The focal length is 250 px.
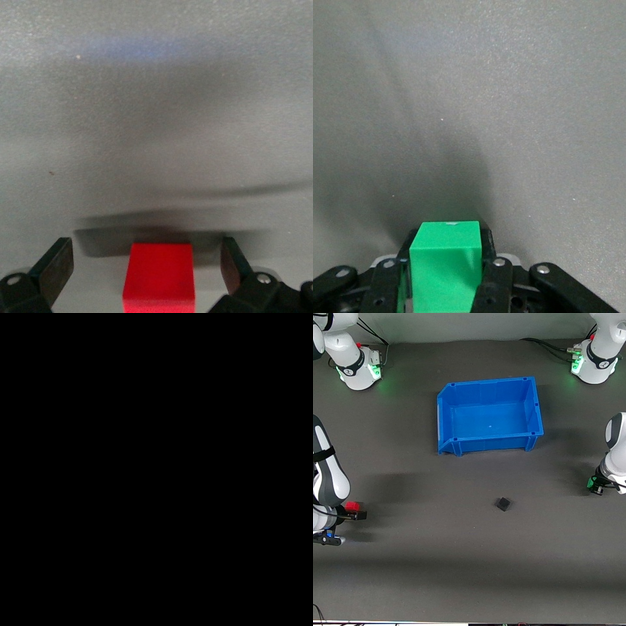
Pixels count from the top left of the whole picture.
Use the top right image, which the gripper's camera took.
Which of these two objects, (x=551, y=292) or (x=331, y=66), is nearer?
(x=551, y=292)

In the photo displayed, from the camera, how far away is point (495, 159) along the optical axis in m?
0.15

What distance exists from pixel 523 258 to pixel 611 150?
8.2 cm

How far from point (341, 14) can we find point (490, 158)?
113 millimetres

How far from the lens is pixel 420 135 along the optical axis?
14.4cm

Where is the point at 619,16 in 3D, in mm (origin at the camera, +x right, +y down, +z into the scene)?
(80, -75, 135)

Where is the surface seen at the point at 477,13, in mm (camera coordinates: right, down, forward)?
(4, -76, 135)

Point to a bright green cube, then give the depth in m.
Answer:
[446, 264], 0.120 m

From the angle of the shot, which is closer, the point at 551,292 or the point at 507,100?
the point at 551,292

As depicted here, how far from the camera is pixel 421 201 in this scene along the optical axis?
14.9 cm

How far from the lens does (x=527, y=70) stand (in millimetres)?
139

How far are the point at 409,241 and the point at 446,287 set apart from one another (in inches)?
1.33

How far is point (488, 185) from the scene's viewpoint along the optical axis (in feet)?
0.48

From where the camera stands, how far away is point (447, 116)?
142 millimetres

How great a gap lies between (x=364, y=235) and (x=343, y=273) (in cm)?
4.5

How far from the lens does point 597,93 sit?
141 millimetres

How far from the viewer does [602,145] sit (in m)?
0.14

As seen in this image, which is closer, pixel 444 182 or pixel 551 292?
pixel 551 292
